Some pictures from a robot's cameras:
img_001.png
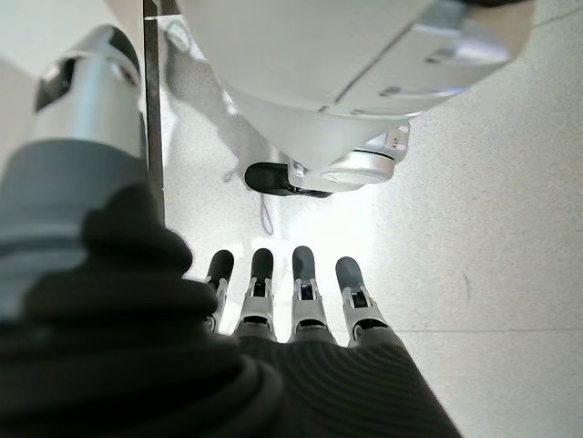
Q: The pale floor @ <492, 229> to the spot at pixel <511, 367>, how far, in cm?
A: Measured in 3D, the distance from the pale floor @ <492, 229> to the spot at pixel <511, 367> is 28.1 cm.
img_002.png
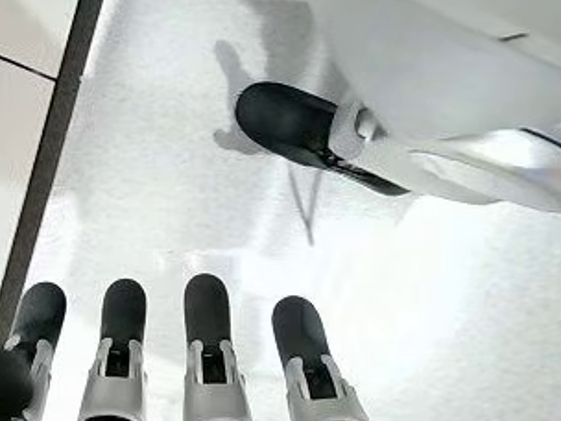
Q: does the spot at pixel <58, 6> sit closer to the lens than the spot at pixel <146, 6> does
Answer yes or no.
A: Yes
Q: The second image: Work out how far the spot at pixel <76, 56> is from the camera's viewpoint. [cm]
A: The z-distance from the camera to the spot at pixel <76, 56> is 55.8 cm.
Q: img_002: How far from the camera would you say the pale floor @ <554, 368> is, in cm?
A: The pale floor @ <554, 368> appears at a camera distance of 55.3 cm.
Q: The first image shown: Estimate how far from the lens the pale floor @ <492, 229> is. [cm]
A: The distance between the lens and the pale floor @ <492, 229> is 51.8 cm.
